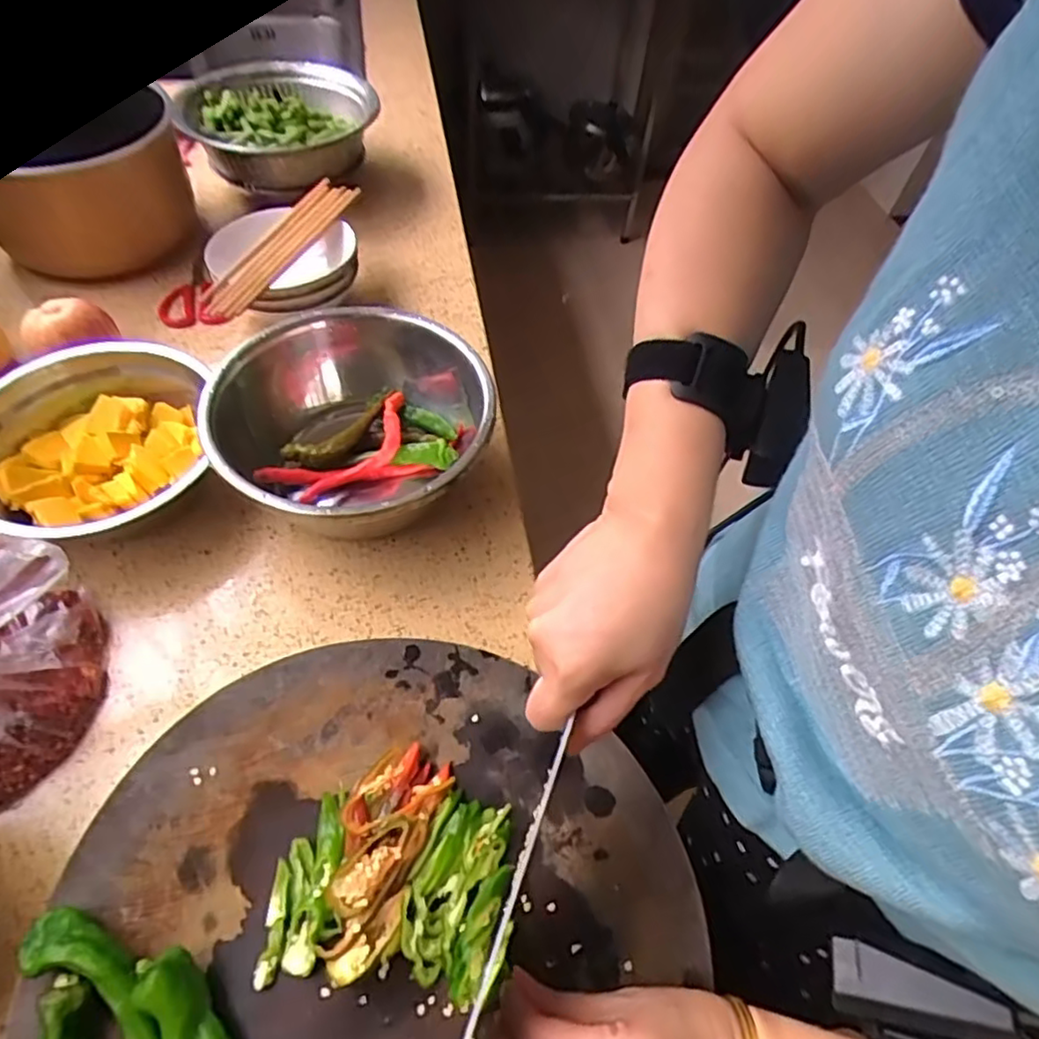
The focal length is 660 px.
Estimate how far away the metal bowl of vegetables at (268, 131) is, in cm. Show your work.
Endpoints: (171, 112), (380, 112)
Real size ≈ 28.4 cm
Size in pixels = 380 - 171 = 209 px
Distance = focal length × real size / size in pixels = 660 × 28.4 / 209 = 89.7 cm
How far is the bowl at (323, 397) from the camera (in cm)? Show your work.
Endpoints: (197, 423), (495, 423)
Real size ≈ 26.5 cm
Size in pixels = 495 - 197 = 298 px
Distance = focal length × real size / size in pixels = 660 × 26.5 / 298 = 58.7 cm
